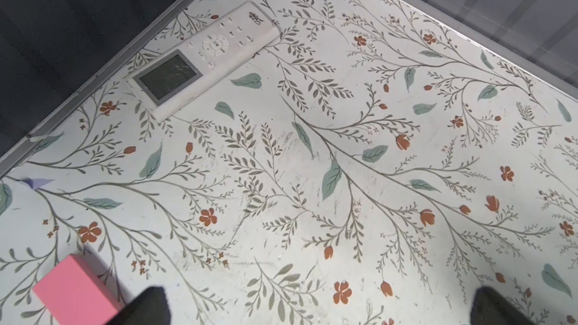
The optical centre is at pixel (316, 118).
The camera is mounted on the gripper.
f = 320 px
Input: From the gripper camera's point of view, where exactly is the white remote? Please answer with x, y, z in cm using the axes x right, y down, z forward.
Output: (-10.9, -6.1, 32.1)
